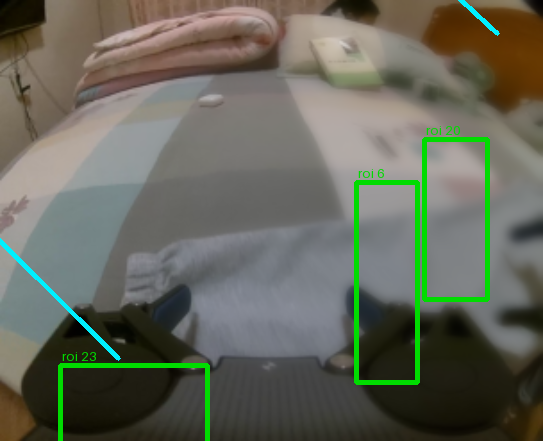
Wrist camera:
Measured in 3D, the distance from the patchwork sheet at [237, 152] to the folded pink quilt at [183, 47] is 0.76 m.
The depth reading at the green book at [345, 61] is 0.64 m.
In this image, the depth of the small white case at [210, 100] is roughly 0.50 m.
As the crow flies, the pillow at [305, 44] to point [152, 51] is 0.58 m.
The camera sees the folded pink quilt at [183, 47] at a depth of 0.74 m.
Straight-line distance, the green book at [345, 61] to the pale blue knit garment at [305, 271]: 0.75 m.
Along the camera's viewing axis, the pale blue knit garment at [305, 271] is 0.20 m out.
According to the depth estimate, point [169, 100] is 0.58 m from the camera.
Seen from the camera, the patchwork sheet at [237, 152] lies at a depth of 0.35 m.
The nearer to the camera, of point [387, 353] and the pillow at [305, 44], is point [387, 353].
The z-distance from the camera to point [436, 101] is 0.63 m.
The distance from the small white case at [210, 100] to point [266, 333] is 0.51 m.
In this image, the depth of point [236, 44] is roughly 0.74 m.
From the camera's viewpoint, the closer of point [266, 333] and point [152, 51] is point [266, 333].
